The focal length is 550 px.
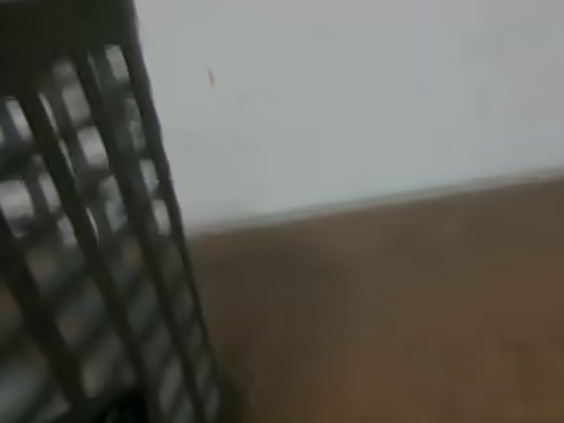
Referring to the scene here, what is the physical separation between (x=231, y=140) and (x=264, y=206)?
88 millimetres

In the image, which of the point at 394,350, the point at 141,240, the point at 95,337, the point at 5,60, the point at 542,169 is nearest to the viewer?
the point at 5,60

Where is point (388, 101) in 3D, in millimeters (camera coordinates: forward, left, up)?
(592, -116, 120)

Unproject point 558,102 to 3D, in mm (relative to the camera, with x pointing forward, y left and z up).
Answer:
(554, -296, 118)

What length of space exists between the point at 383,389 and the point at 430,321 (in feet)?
0.247

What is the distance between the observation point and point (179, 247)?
30.0 cm

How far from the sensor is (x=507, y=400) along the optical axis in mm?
325

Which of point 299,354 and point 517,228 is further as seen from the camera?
point 517,228

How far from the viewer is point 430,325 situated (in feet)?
1.354

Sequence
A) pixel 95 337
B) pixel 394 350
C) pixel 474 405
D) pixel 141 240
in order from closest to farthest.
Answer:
pixel 95 337 → pixel 141 240 → pixel 474 405 → pixel 394 350

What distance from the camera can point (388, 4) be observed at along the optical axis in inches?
21.62

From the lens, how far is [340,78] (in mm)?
593

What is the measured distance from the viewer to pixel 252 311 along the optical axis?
0.501 m

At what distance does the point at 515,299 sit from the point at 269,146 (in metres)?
0.337

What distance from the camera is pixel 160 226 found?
0.279m

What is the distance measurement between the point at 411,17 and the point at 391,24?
0.072 feet

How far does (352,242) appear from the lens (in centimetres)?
56.8

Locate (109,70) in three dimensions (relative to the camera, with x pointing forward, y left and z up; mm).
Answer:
(240, 68, 57)

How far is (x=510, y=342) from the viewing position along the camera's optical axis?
36.9cm

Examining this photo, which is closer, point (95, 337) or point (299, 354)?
point (95, 337)

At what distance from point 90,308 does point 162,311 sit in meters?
0.059

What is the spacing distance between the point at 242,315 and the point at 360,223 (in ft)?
0.571

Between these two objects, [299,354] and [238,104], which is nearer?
[299,354]
